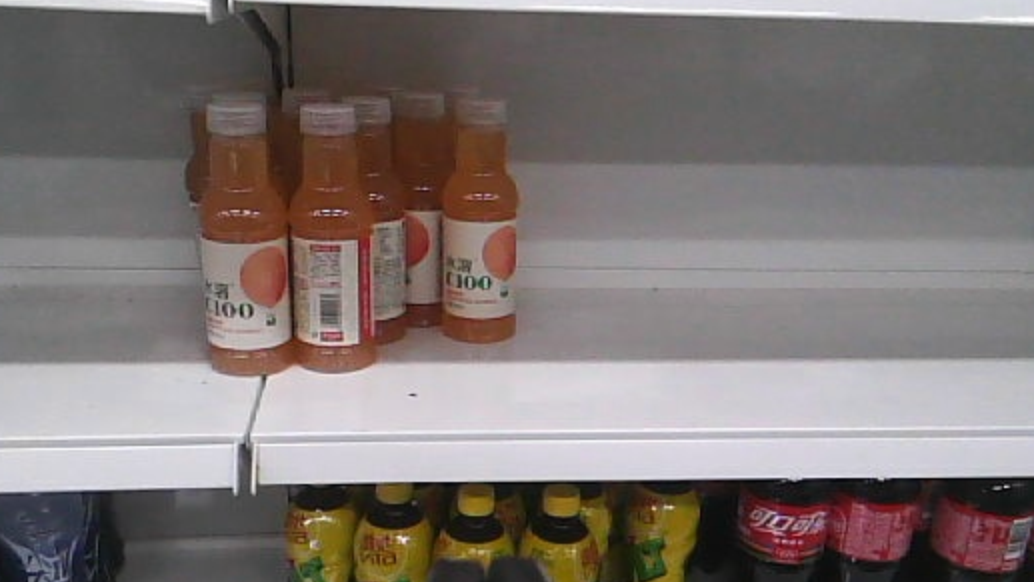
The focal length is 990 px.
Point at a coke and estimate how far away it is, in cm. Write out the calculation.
Location: (779, 511)
Endpoints: (739, 560), (813, 570)
Size in pixels = √((813 − 739)² + (570 − 560)²) = 75 px
Physical size ≈ 6.4 cm
Distance = focal length × physical size / size in pixels = 990 × 6.4 / 75 = 84.5 cm
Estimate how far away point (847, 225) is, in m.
0.991
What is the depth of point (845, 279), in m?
1.009
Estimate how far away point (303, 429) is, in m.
0.673
